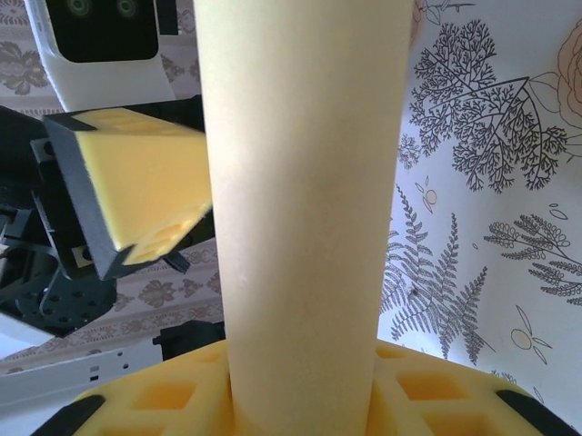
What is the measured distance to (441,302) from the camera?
18.2 cm

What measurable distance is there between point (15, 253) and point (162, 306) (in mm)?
513

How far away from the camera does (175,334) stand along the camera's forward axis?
40.8 cm

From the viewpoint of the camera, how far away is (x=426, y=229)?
0.186 m

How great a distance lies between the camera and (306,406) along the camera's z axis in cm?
6.1

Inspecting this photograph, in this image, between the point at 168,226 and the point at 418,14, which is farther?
the point at 418,14

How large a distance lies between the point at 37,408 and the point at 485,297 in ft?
1.281

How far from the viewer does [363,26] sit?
0.044 meters

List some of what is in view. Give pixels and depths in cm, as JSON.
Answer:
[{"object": "sheet", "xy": [300, 182], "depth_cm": 4.9}]

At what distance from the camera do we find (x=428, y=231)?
0.184 meters

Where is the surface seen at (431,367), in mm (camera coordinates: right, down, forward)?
(28, 30, 71)

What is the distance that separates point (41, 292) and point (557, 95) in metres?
0.291

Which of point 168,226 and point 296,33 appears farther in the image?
point 168,226

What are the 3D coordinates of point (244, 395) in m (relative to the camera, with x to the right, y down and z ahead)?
(-0.009, 0.033, 0.066)

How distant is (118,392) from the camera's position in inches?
2.49

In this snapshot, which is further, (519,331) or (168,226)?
(519,331)

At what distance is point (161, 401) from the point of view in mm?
68

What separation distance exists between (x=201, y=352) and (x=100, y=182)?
0.169 feet
